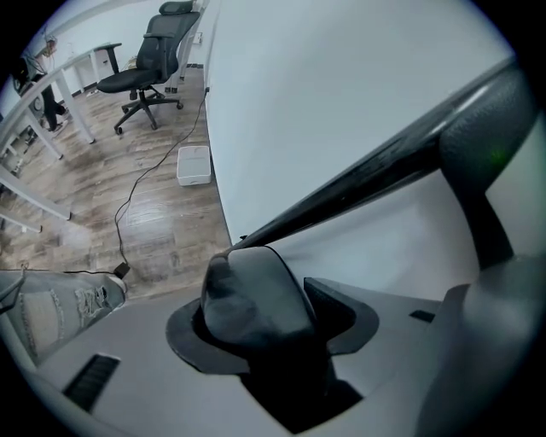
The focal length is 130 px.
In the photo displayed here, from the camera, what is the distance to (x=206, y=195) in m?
0.707

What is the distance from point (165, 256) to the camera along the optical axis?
565 millimetres

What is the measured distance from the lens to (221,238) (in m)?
0.677

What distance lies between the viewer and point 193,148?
2.324 feet

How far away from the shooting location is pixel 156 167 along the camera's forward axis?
0.652 m

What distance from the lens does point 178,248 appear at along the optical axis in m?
0.597

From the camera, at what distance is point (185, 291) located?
0.556 meters

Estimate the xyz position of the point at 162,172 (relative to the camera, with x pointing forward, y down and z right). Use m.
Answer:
(0.658, -0.291, -0.713)

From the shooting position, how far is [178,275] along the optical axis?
1.854 feet

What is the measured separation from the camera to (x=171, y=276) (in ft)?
1.803

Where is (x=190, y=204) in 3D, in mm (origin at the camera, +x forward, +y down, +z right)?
(669, -78, -475)

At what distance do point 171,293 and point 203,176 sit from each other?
681mm

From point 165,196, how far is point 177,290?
541 mm

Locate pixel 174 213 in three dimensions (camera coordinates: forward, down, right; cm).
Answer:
(63.1, -2.3, -56.1)
